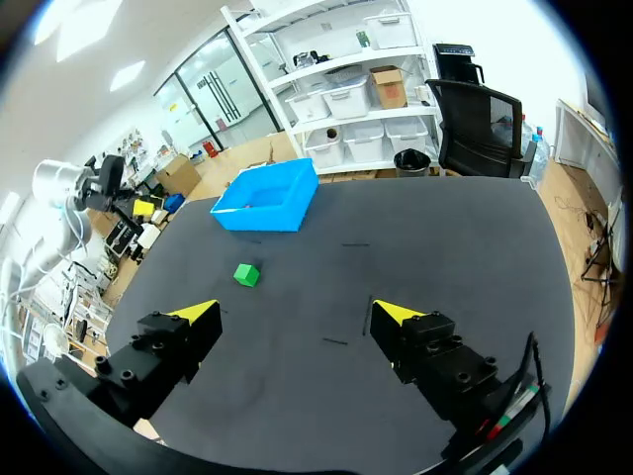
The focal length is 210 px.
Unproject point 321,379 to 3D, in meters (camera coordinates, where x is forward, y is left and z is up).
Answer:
(0.215, -0.022, -0.187)

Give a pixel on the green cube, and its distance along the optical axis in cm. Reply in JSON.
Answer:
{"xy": [246, 273], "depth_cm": 35.2}

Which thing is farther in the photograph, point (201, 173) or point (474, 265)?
point (201, 173)

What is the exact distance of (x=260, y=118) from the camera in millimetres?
3295

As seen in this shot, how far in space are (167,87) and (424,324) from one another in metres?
5.114

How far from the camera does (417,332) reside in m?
0.065

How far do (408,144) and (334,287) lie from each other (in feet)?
4.396

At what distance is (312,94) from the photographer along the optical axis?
121.9 centimetres

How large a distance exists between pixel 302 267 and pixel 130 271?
3104 millimetres

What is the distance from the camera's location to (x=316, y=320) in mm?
278

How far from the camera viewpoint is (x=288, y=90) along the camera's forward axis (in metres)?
2.791

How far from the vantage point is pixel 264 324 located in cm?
30.3

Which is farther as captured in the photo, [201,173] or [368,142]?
[201,173]

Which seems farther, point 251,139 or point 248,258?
point 251,139

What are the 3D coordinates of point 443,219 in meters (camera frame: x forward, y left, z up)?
(0.298, -0.235, 0.020)

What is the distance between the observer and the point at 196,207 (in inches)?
28.08

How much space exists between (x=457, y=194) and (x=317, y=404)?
1.351ft

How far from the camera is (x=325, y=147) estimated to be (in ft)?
4.866
